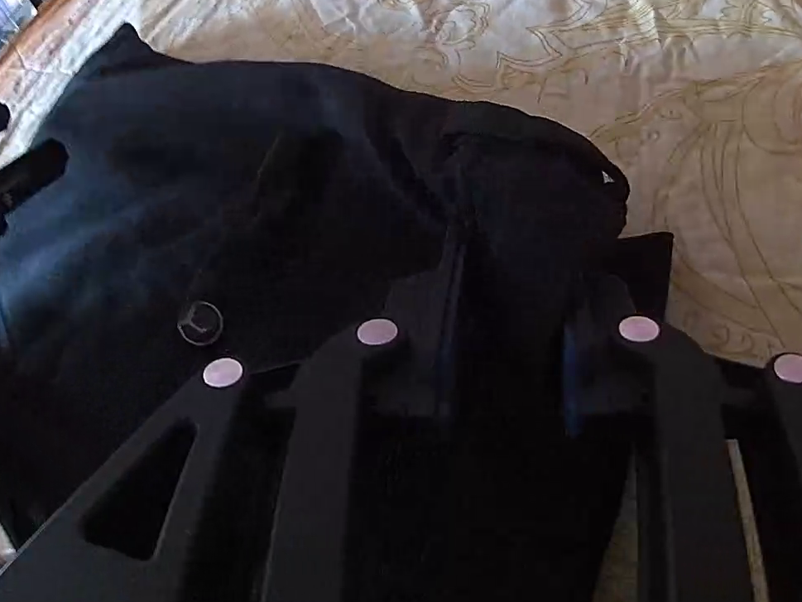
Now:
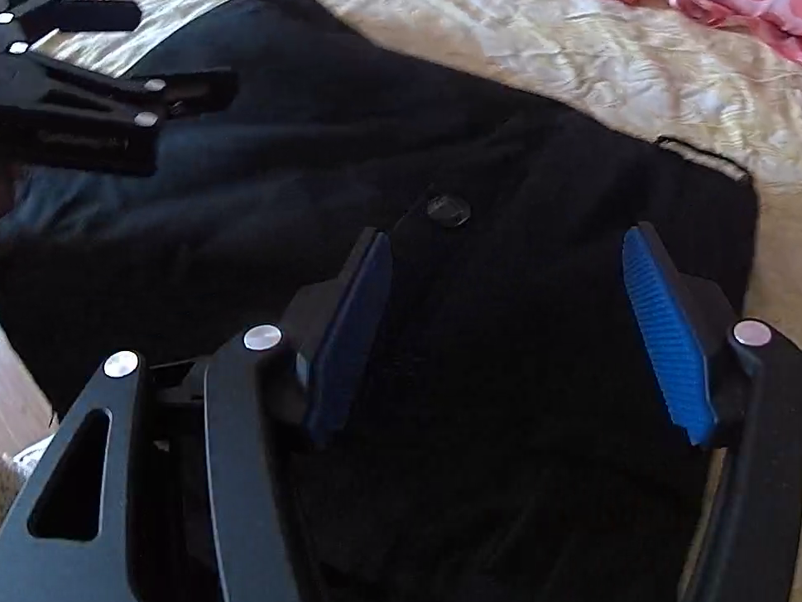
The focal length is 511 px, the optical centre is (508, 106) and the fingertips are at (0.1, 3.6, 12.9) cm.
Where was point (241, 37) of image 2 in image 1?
[82, 107]
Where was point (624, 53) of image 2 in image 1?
out of view
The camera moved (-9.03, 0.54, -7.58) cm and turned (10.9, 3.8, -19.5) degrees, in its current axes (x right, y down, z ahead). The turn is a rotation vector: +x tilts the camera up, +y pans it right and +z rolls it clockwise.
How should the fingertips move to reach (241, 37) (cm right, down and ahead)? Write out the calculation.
Same point in image 1: (82, 107)
Lens distortion: too large to triangulate
Estimated depth ≈ 27.1 cm
Right of the camera ≈ -15.8 cm
Down from the camera ≈ -4.1 cm
Offset = (right, down, depth) − fingertips = (-15.8, -4.1, 27.1) − (0.1, 3.6, 12.9) = (-15.9, -7.7, 14.2) cm
If I closed now, would that point be between the fingertips? no
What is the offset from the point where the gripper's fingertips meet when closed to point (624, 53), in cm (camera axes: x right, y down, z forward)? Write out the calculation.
Same point in image 1: out of view, so can't triangulate
Estimated depth ≈ 34.8 cm
Right of the camera ≈ 8.1 cm
Down from the camera ≈ -3.7 cm
Offset = (right, down, depth) − fingertips = (8.1, -3.7, 34.8) − (0.1, 3.6, 12.9) = (8.0, -7.3, 21.9) cm
If I closed now, would that point be between the fingertips? no
